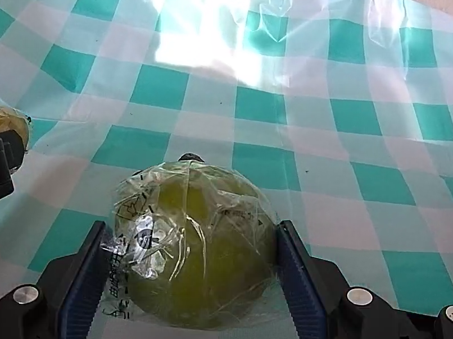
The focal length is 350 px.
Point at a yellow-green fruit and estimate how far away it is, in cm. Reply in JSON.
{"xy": [195, 225], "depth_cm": 9.5}
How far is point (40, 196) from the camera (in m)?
0.234
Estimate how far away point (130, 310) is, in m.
0.104
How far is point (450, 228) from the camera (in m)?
0.232
